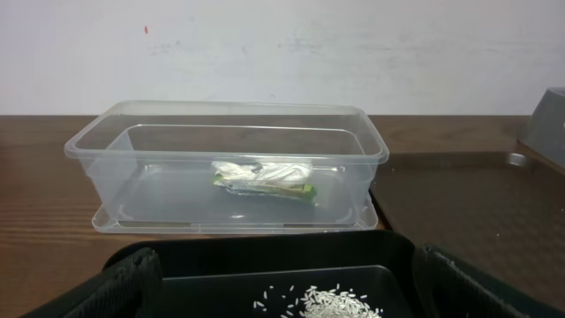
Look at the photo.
Find the distance between the spot at pixel (95, 77) and the camera. I need it in cm. Digits only. 54.8
Length of the straight line joining the spot at pixel (63, 211) and the spot at pixel (65, 25) in cm? Digits only. 35.9
Seen from the camera, which is farther off, the spot at pixel (63, 211) or the spot at pixel (87, 71)? spot at pixel (87, 71)
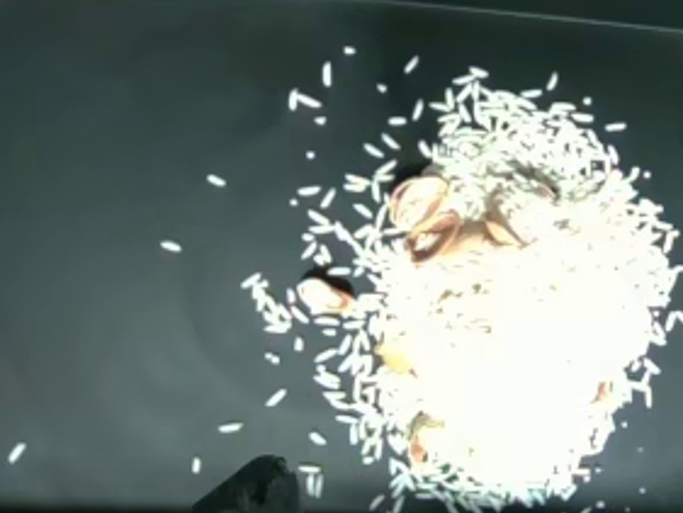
Find the distance between the spot at pixel (638, 246) and the camera. I need it in cm. Digits only. 23.5
Length of the straight line joining the spot at pixel (443, 49) and the spot at pixel (188, 3) in cm? Digits only. 7.5
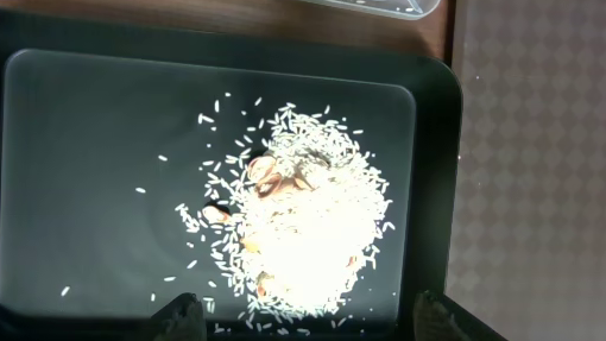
Find the distance between the spot at pixel (468, 238) and the camera. I need it in cm. Digits only. 26.0
Length of the straight line joining the spot at pixel (358, 267) and the spot at pixel (19, 241) in cm? Digits only. 20.5
